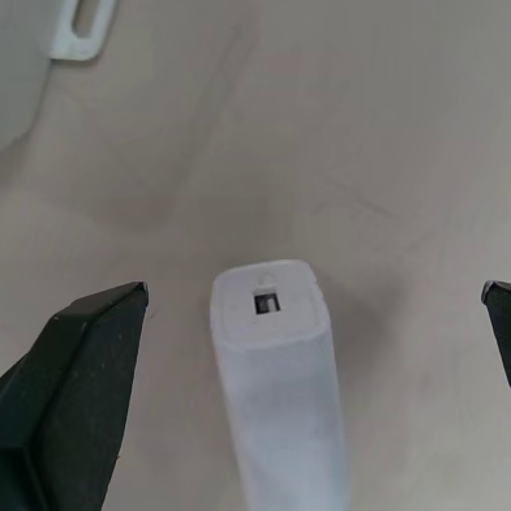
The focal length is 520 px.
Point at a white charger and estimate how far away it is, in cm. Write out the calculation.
Location: (278, 395)
Opposite edges: (225, 404), (338, 387)
Span in the image = √((338 − 225)² + (404 − 387)²) = 114 px
Physical span ≈ 2.3 cm
Depth = focal length × physical span / span in the image = 520 × 2.3 / 114 = 10.5 cm
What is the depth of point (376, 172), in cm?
11.3
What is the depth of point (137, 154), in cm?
10.6
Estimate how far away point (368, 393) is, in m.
0.13
